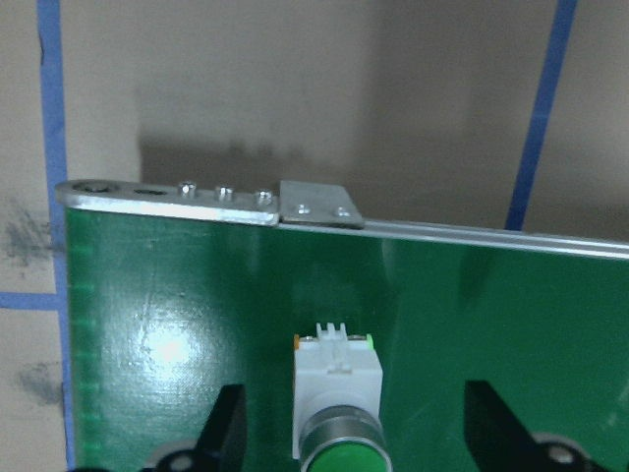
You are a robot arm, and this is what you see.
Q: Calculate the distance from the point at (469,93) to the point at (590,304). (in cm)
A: 12
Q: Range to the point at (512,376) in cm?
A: 20
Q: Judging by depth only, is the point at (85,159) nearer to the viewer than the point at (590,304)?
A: Nope
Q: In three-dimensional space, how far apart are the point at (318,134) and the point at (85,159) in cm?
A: 12
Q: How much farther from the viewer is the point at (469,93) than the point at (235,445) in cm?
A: 10
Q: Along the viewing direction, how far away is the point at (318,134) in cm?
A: 23
